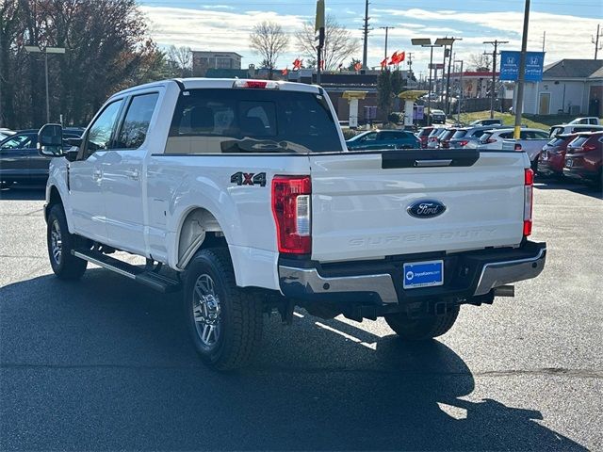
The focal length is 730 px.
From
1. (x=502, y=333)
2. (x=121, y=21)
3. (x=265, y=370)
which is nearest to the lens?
(x=265, y=370)

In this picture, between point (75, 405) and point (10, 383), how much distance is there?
2.38 feet

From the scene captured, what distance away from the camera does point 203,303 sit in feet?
18.9

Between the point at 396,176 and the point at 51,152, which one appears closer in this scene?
the point at 396,176

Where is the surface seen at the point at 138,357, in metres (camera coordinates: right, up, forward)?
(-1.32, -1.07, 5.95)

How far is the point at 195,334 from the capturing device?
19.1 ft

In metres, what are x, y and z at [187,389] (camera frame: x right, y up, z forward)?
(-0.82, -1.17, 5.24)

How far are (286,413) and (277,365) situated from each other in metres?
1.00

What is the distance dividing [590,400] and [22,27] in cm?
4659

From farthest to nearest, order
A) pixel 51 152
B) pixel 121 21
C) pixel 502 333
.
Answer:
pixel 121 21 > pixel 51 152 > pixel 502 333

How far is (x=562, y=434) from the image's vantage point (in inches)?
178

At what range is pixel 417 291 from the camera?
5031 millimetres

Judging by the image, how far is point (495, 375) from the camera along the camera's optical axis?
18.4 feet

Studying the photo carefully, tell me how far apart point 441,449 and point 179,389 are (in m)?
1.94

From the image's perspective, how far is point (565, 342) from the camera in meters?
6.46

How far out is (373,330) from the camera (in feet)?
22.7

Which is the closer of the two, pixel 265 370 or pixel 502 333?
pixel 265 370

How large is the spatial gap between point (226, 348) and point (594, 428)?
2.54 metres

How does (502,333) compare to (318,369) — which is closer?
(318,369)

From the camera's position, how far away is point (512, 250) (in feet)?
18.5

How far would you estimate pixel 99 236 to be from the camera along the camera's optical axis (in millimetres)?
7656

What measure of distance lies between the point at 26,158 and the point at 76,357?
14814 millimetres

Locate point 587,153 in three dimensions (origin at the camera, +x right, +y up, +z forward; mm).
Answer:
(8135, 2077, 20812)
